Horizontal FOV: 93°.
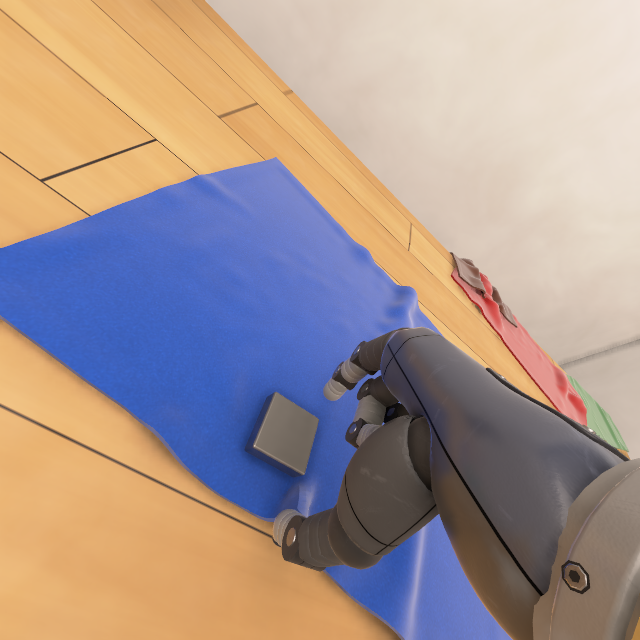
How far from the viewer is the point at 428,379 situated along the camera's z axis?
100 mm

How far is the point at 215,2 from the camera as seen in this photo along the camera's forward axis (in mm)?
1116

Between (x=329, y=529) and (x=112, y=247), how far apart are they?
231 millimetres

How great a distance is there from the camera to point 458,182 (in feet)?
4.28

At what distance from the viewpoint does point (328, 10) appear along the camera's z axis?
1054 millimetres

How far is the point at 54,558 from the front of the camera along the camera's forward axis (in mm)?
137

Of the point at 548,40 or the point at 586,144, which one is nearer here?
the point at 548,40

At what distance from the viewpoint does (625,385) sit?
1498mm

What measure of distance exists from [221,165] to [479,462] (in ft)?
1.27

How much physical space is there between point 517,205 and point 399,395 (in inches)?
60.89

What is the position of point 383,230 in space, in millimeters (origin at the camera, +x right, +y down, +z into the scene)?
(120, -169, 566)

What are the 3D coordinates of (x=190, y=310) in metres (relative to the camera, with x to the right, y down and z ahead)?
(-0.102, -0.007, 0.235)

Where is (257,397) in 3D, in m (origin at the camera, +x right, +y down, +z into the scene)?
(-0.049, 0.061, 0.235)

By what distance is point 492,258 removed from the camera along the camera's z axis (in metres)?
1.49

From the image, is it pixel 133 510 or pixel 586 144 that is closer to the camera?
pixel 133 510

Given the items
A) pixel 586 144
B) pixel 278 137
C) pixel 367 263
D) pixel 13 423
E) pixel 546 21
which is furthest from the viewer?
pixel 586 144

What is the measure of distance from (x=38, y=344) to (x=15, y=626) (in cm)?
12.5

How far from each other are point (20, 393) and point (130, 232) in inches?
5.21

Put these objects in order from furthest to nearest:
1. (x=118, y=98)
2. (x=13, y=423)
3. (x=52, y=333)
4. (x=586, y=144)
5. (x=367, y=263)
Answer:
(x=586, y=144) → (x=367, y=263) → (x=118, y=98) → (x=52, y=333) → (x=13, y=423)

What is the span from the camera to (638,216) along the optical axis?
1.22 m

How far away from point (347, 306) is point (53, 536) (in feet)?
0.99

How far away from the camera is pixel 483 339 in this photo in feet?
2.03

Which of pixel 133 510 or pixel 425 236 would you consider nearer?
pixel 133 510
